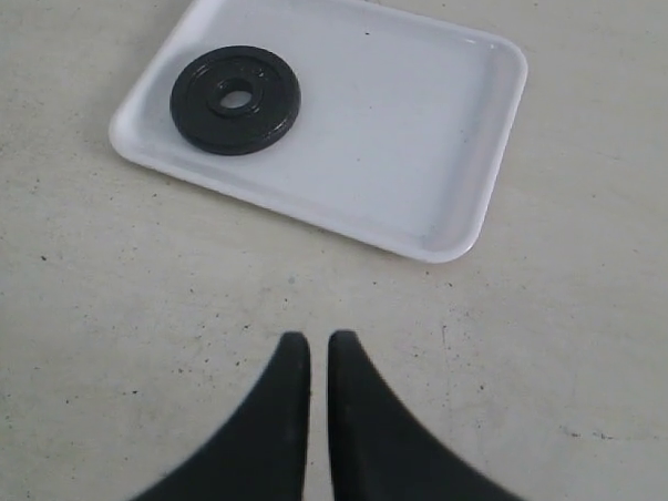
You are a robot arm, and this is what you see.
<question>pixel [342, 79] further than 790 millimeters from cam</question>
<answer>no</answer>
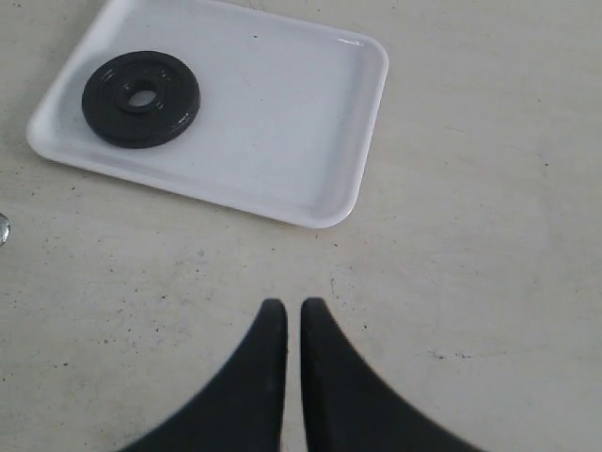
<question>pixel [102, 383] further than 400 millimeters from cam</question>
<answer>no</answer>
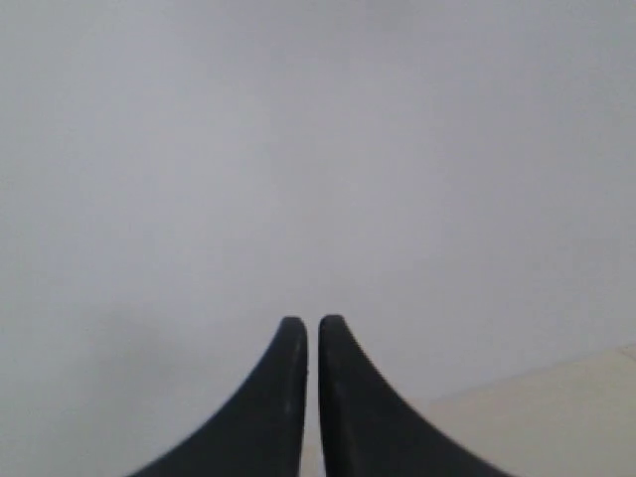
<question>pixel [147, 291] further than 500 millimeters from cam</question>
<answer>yes</answer>
